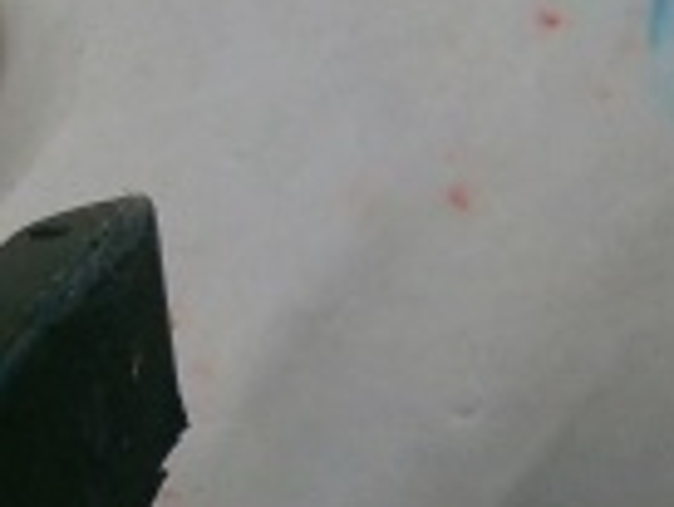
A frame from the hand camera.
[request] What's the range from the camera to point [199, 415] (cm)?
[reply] about 14.7cm
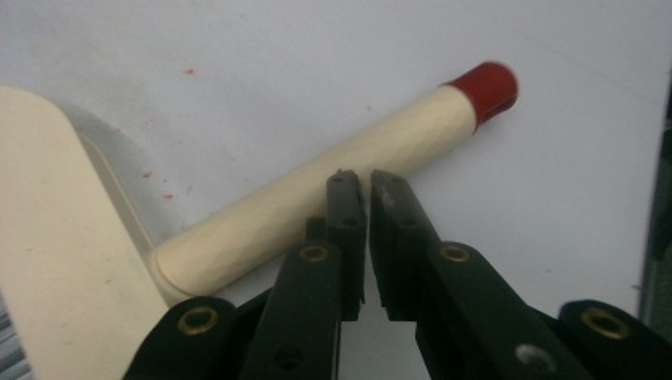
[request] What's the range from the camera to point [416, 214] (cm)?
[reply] about 7.9cm
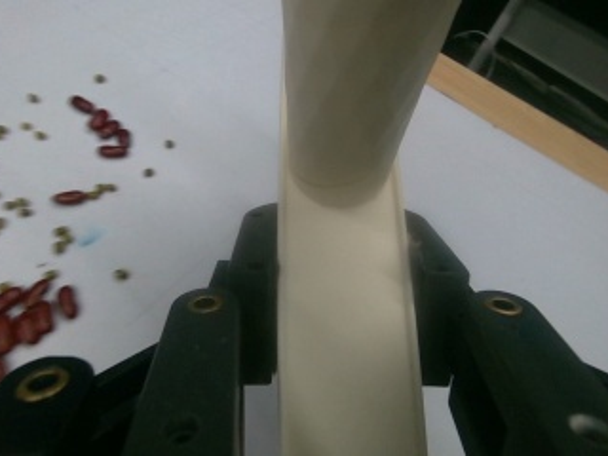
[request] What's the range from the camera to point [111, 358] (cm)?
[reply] about 16.7cm
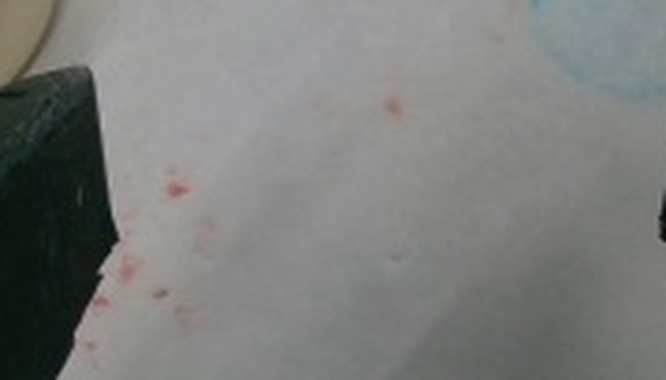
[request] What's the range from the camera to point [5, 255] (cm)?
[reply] about 8.2cm
